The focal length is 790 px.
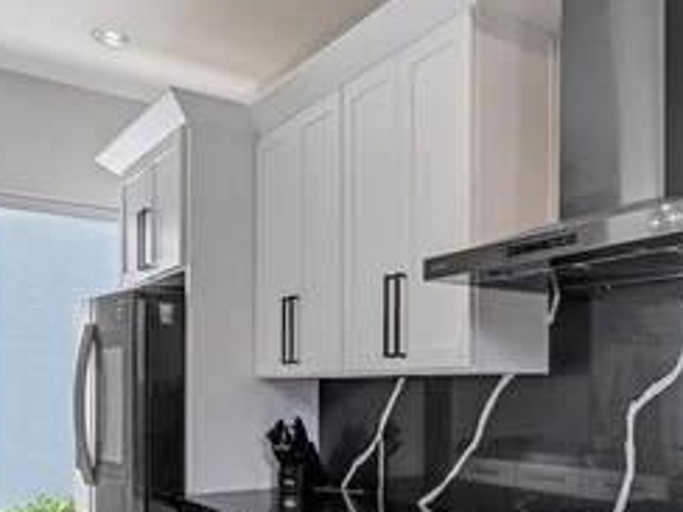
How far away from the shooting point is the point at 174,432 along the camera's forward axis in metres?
3.11

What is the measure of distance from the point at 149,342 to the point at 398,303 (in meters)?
1.14

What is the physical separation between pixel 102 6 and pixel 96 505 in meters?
2.02

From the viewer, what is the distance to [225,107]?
3367 mm

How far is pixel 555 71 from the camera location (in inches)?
91.1

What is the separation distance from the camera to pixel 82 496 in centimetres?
354

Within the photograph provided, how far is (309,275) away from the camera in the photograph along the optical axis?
2906 millimetres

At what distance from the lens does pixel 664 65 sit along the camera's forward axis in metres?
1.74

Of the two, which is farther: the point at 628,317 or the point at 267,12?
the point at 267,12

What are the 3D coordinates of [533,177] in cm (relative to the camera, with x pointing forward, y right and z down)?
(223, 55, -21)

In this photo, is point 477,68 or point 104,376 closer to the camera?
point 477,68

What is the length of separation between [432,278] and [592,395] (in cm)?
56

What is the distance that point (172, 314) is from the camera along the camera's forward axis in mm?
3179

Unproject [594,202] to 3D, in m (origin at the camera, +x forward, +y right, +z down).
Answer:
(1.84, 0.61, -0.12)

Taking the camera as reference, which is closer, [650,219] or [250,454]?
[650,219]

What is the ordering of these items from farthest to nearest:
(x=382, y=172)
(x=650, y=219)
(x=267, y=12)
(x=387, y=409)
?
(x=267, y=12) > (x=387, y=409) > (x=382, y=172) > (x=650, y=219)

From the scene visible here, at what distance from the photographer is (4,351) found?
4238mm

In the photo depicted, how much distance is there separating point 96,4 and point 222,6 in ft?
1.59

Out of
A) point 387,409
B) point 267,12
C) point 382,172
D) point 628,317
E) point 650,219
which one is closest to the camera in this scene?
point 650,219

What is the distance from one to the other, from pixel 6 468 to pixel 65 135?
1.68m

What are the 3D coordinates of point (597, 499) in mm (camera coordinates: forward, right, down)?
(2019, 706, 671)

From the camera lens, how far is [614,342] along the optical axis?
80.5 inches

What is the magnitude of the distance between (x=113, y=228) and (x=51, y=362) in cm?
78
